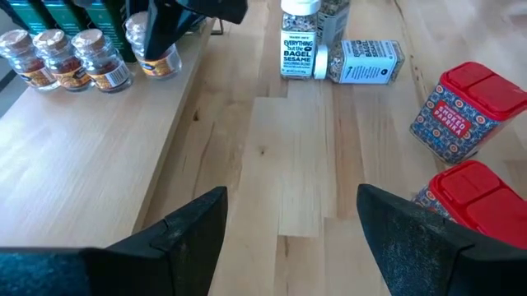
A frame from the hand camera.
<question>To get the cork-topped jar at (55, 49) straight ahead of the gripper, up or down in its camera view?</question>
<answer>Direction: up.</answer>
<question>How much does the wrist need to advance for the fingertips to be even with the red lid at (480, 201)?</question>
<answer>Around 6.0 cm to go.</answer>
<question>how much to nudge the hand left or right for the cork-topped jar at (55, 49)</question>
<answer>Close to 22.6 cm left.</answer>
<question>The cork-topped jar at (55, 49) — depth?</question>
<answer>27.1 cm from the camera.</answer>
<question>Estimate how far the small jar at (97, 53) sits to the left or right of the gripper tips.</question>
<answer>That's 18.3 cm left.</answer>
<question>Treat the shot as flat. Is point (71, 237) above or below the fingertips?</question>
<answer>In the shot, point (71, 237) is below the fingertips.</answer>
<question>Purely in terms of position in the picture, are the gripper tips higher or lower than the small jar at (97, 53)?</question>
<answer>The gripper tips are lower in the picture.</answer>
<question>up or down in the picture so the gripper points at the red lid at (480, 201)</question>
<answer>Looks like down.</answer>
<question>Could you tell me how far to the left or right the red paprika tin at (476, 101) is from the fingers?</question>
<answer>Roughly 17.5 cm right for the red paprika tin at (476, 101).</answer>
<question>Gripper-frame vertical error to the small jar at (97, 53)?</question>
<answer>The gripper's vertical error to the small jar at (97, 53), expressed in its own frame, is 5.6 cm up.</answer>
